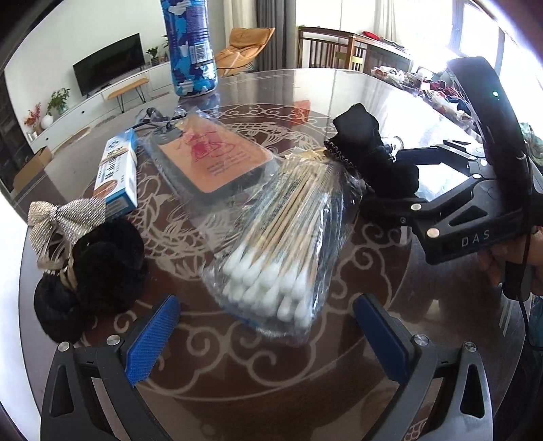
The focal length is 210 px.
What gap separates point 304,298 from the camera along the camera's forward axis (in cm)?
9.0

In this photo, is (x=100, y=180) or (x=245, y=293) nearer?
(x=245, y=293)

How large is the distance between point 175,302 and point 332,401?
10.1cm

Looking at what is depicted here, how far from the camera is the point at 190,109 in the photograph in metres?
0.272

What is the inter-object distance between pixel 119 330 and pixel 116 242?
57mm

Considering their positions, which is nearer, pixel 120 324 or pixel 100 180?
pixel 120 324

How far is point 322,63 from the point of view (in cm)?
157.6

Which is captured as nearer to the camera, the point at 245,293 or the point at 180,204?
the point at 245,293

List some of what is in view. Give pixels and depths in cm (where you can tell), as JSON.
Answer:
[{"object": "tall blue patterned bottle", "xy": [191, 48]}, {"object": "glittery bow", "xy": [64, 217]}, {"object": "blue-white box", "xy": [116, 170], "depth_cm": 15.0}, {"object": "black fluffy scrunchie", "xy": [98, 267], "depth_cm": 8.3}]

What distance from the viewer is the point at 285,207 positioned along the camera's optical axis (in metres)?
0.120

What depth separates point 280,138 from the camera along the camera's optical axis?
205 millimetres

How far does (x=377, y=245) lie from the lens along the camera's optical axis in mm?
132

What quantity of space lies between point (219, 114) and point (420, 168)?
0.885 ft

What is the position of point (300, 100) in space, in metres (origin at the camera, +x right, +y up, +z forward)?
(0.055, 0.215, 0.278)

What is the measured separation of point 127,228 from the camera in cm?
11.2

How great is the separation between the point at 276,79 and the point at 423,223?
431 millimetres

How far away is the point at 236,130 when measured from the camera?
0.715ft

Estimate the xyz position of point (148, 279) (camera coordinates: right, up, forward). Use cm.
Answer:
(-7.7, -2.8, 11.9)
